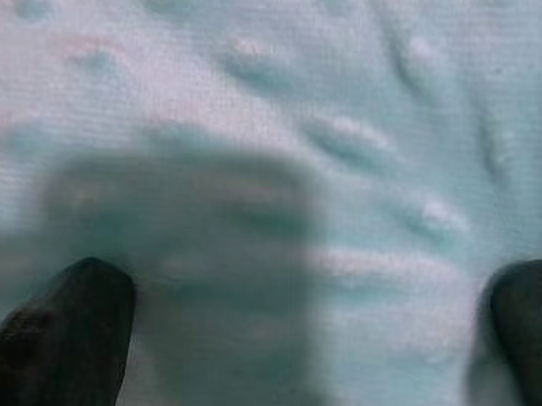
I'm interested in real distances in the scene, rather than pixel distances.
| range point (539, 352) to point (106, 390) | 2.6 in |
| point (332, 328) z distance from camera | 3.8 in |
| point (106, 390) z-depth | 3.2 in |
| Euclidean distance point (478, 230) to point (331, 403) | 1.6 in |
